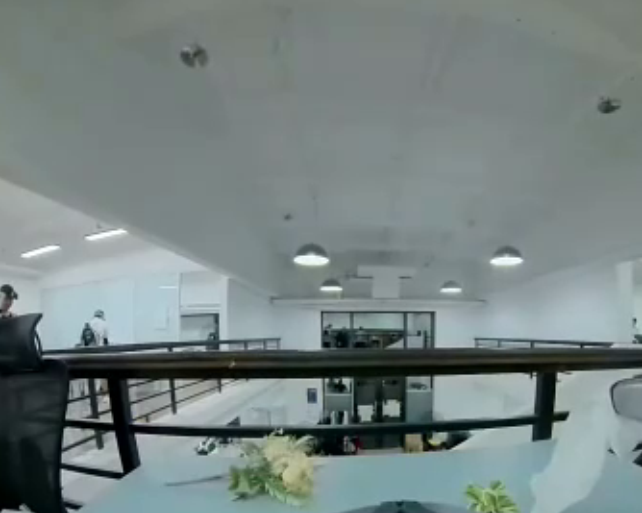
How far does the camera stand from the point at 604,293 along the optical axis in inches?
121.82

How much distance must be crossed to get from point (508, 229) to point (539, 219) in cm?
67.4

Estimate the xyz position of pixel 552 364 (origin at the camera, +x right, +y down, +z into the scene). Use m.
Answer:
(0.692, 0.283, 0.651)

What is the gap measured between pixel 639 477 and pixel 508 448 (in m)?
0.333

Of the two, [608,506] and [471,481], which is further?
[471,481]

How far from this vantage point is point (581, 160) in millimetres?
2956

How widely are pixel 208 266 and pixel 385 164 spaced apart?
9.492 feet

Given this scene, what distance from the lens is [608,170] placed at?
283.5 centimetres

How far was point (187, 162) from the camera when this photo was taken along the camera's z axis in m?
3.532

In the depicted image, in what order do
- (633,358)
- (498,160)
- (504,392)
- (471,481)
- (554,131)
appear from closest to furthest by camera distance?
(471,481) < (633,358) < (554,131) < (498,160) < (504,392)

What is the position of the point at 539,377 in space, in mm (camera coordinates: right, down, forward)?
(675, 341, 680)

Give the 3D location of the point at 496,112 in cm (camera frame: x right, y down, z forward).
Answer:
(175.0, -168.7, 283.2)

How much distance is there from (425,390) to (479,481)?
6556 millimetres

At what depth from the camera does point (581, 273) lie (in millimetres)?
3711

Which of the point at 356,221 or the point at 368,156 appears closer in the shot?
the point at 368,156

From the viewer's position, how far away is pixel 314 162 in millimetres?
4186

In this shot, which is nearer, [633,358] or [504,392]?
[633,358]

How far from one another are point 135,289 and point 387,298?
5.145 metres

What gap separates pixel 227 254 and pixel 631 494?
5094 mm

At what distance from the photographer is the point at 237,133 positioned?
368.6cm

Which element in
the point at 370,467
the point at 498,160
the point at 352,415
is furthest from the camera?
the point at 352,415

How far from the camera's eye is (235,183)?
4600mm

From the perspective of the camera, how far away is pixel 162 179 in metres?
3.223
